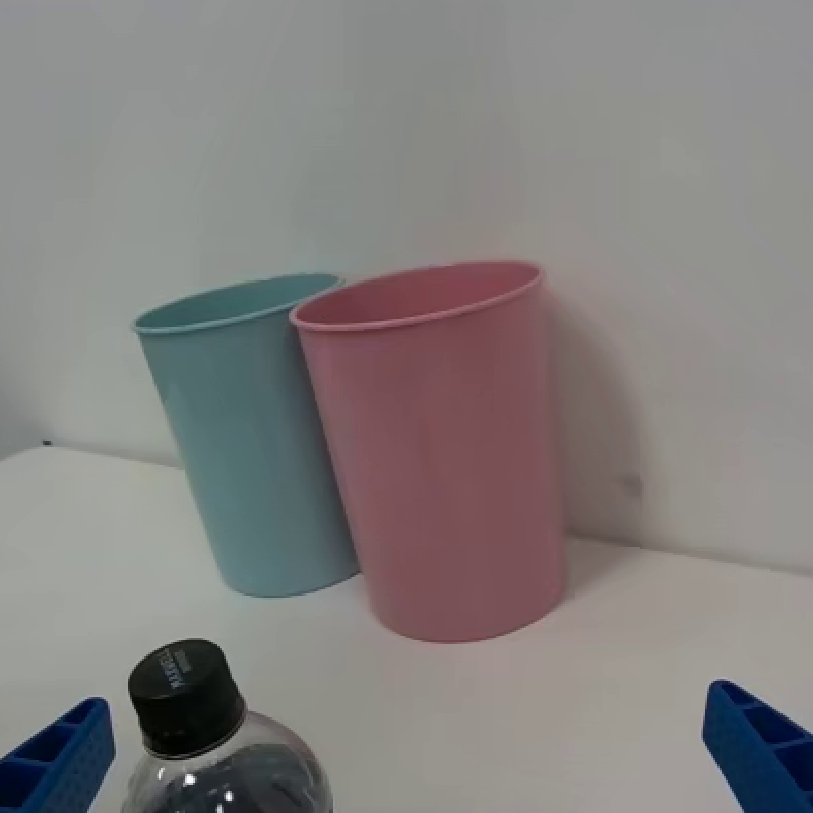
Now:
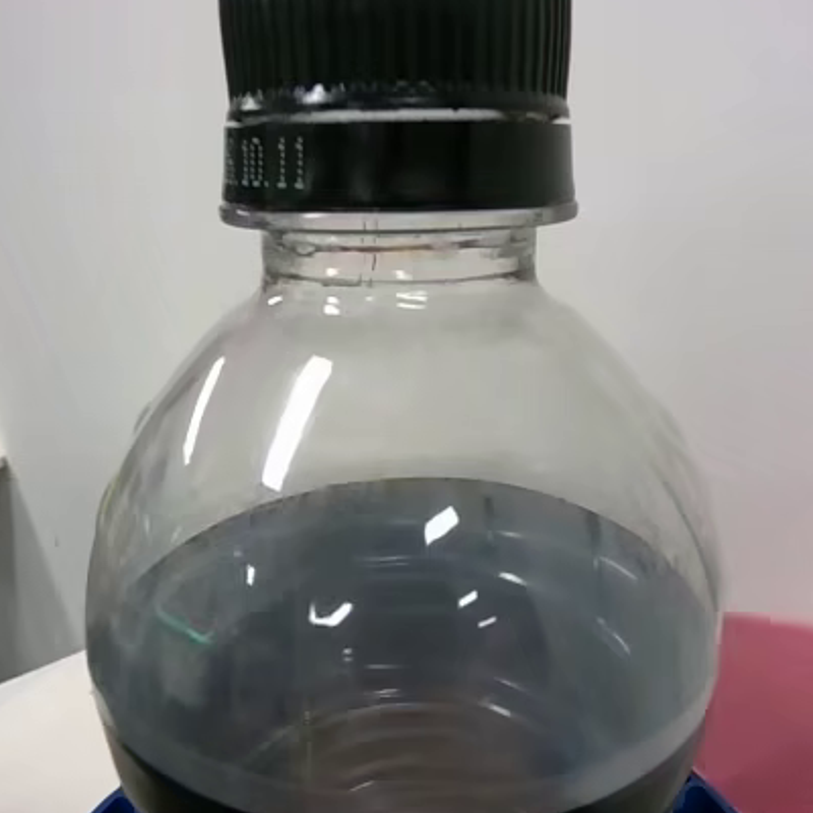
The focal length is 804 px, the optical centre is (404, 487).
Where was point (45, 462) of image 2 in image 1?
out of view
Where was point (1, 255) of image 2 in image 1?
out of view
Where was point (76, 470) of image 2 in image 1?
out of view
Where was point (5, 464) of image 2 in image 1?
out of view
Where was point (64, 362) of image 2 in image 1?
out of view
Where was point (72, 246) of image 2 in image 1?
out of view
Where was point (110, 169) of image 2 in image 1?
out of view
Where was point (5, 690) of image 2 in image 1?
out of view
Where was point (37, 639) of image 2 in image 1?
out of view
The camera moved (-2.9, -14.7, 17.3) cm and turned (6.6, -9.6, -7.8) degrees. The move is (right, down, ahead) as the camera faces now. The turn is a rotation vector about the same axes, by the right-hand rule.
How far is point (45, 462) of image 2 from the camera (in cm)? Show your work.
Same point in image 1: out of view, so can't triangulate
Depth by eye ≈ 134.6 cm
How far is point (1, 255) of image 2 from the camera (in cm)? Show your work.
Same point in image 1: out of view, so can't triangulate
Depth by eye ≈ 121.6 cm
